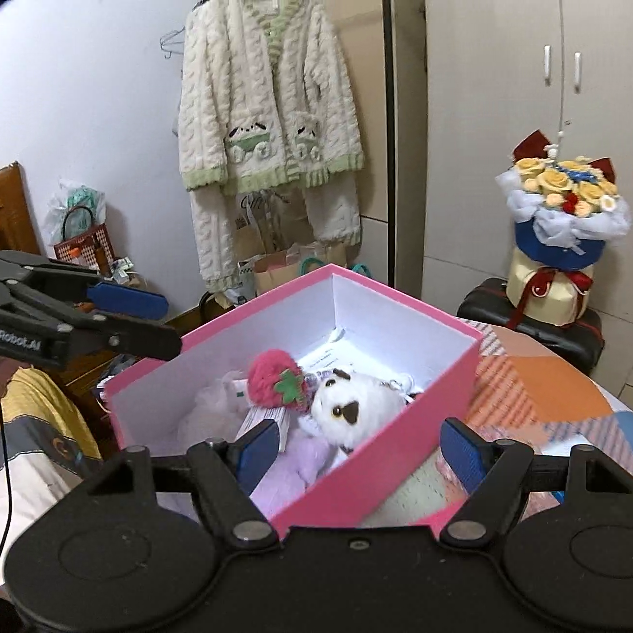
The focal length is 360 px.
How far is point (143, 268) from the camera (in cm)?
133.4
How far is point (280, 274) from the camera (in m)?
1.139
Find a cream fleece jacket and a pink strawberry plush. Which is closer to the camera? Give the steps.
Cream fleece jacket: at (270, 97), depth ≈ 79.3 cm
Pink strawberry plush: at (276, 382), depth ≈ 31.1 cm
Compare the depths: 31.1 < 79.3
Closer: pink strawberry plush
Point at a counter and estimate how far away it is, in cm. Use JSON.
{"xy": [548, 389], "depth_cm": 40.5}
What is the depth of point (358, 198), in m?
1.217
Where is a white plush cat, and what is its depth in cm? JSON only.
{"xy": [355, 407], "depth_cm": 29.7}
